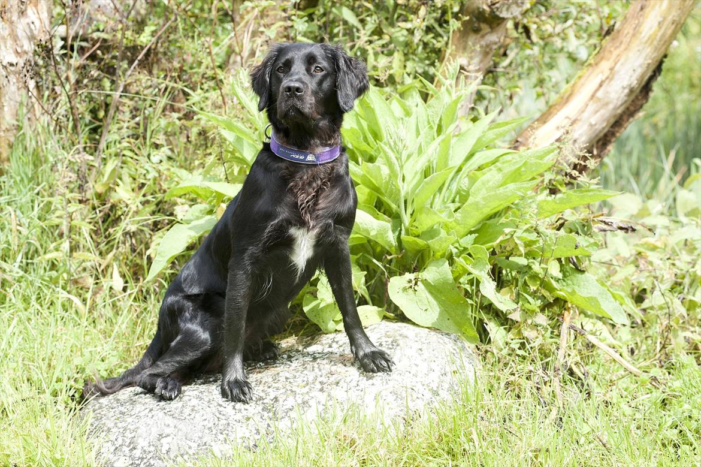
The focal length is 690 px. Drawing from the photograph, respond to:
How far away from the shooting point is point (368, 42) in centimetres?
479

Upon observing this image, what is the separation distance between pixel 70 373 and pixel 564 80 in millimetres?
4807

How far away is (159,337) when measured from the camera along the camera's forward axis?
3.28m

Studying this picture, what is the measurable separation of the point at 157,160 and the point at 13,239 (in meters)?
0.93

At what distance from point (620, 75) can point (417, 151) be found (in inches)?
71.2

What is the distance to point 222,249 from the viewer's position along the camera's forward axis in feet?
10.3

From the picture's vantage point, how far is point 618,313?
337 cm

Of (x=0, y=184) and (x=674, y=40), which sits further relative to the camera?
(x=674, y=40)

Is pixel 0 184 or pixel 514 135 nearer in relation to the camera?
pixel 0 184

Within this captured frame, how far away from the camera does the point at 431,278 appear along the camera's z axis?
328cm

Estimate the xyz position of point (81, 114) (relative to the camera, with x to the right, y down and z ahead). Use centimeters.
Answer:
(-177, -78, 452)

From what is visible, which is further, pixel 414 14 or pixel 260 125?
pixel 414 14

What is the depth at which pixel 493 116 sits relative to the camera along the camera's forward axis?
147 inches

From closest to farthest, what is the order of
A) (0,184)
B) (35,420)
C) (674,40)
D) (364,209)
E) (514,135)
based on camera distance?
(35,420), (364,209), (0,184), (674,40), (514,135)

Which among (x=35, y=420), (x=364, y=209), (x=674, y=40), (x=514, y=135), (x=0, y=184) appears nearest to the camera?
(x=35, y=420)

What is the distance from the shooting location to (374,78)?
4758mm

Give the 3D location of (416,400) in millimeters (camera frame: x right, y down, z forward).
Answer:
(275, 701, 2885)

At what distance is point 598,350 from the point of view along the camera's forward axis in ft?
11.7

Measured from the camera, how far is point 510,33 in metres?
4.95

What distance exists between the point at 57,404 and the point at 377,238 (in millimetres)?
1645

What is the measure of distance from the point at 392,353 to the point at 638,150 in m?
4.97

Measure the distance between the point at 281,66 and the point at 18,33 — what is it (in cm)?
222

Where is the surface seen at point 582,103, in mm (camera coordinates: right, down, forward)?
(1525, -854, 4520)
